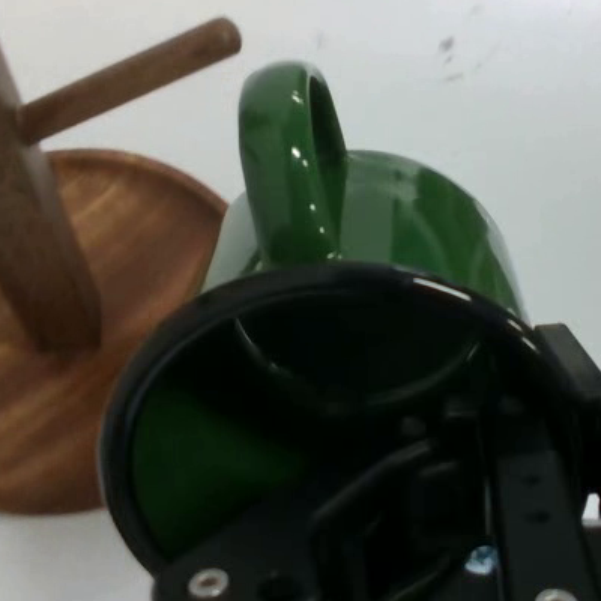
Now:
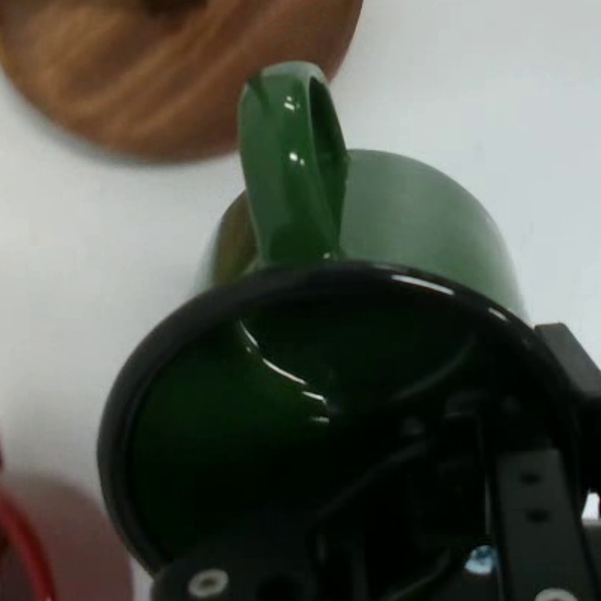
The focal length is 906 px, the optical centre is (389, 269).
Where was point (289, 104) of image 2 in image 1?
moved
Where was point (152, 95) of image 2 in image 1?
[24, 441]
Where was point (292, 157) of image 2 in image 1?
moved
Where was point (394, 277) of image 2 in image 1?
moved
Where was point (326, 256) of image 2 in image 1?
moved
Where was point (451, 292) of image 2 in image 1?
moved
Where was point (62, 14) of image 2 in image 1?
out of view
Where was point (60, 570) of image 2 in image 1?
out of view
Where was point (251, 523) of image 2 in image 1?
on the gripper
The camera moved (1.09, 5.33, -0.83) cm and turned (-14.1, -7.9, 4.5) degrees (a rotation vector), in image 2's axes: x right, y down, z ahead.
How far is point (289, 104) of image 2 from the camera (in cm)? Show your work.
Same point in image 1: it moved, so can't triangulate
Estimated depth ≈ 15.9 cm
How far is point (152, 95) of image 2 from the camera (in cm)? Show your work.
Same point in image 1: (24, 441)
Lens distortion: small
Without the rotation = (24, 441) rotated by (14.1, 7.9, -4.5) degrees = (173, 235)
Shift in y = 235 - 95 = 140 px
Pixels from centre = 235 - 269 = -34 px
Depth = (focal length * move down - pixels from centre * move ahead) / shift = (906 * 5.33 - (-34) * (-0.83)) / 140 = (4828.98 - 28.22) / 140 = 4800.76 / 140 = 34.3 cm
